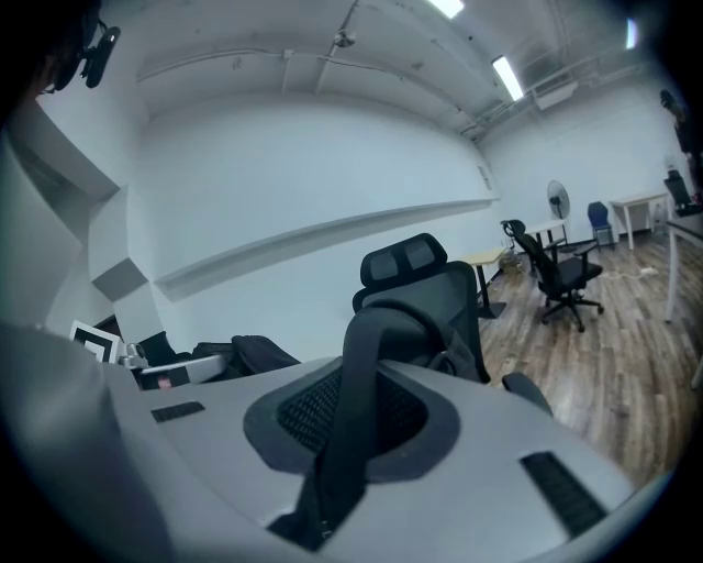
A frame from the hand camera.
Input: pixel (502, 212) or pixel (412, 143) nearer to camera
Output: pixel (412, 143)
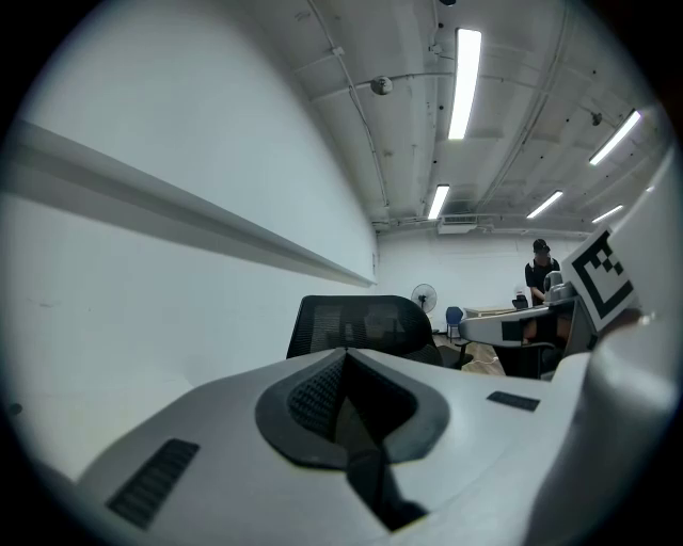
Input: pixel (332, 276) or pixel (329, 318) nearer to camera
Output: pixel (329, 318)
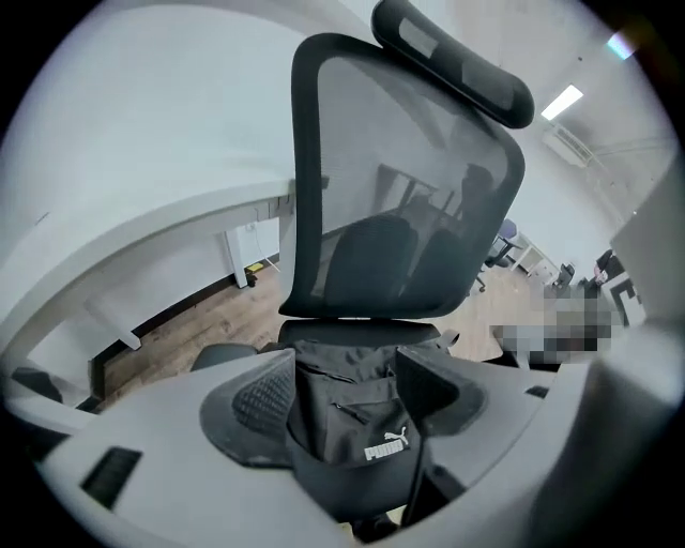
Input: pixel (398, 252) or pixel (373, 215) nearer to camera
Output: pixel (373, 215)
